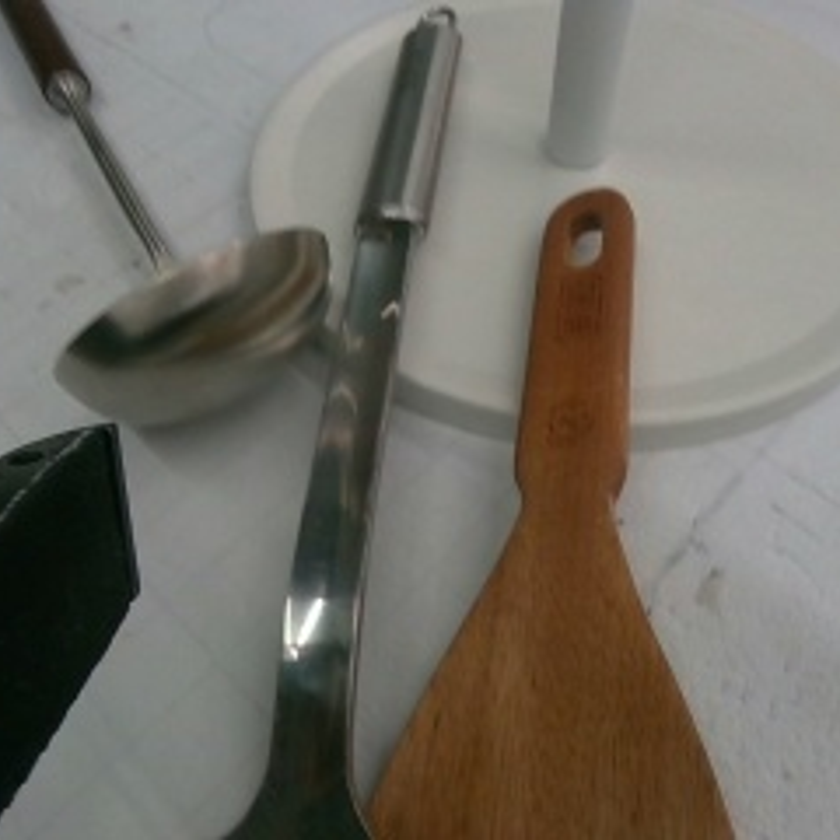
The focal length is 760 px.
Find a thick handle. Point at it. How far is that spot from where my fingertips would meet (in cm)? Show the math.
Where the fingertips would meet: pixel (470, 463), depth ≈ 11.2 cm
Thick handle: pixel (411, 131), depth ≈ 23.3 cm
Forward = object depth - fingertip depth = 23.3 - 11.2 = 12.1 cm
Right of the fingertips ≈ -0.8 cm
Down from the fingertips ≈ -9.5 cm
Straight-line distance = √(forward² + right² + down²) = √(12.1² + (-0.8)² + (-9.5)²) = 15.4 cm
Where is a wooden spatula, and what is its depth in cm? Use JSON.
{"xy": [551, 747], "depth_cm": 14.4}
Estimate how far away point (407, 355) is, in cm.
19.8
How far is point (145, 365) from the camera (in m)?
0.156
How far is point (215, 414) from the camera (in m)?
0.203
